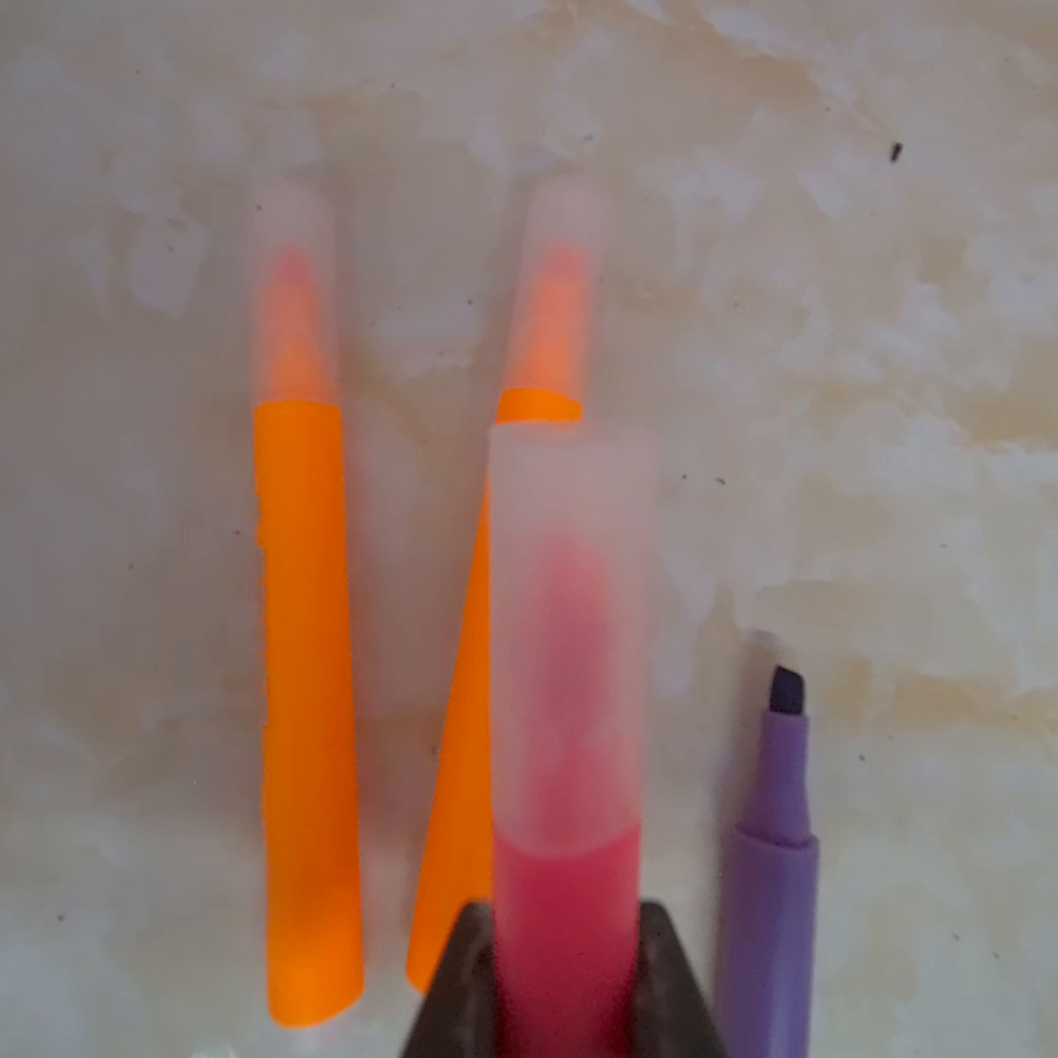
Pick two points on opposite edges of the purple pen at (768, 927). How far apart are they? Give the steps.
Physical size ~ 1.5 cm
Edge pixels: (721, 925), (813, 930)
Size in pixels = sqrt((813 - 721)**2 + (930 - 925)**2) = 92 px
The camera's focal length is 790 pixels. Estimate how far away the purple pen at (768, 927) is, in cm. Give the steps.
Depth = focal length * physical size / size in pixels = 790 * 1.5 / 92 = 12.9 cm
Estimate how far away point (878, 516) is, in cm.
14.7
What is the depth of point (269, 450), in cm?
13.2
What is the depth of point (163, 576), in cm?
14.1
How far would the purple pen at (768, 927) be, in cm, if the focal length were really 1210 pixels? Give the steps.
Depth = focal length * physical size / size in pixels = 1210 * 1.5 / 92 = 19.7 cm
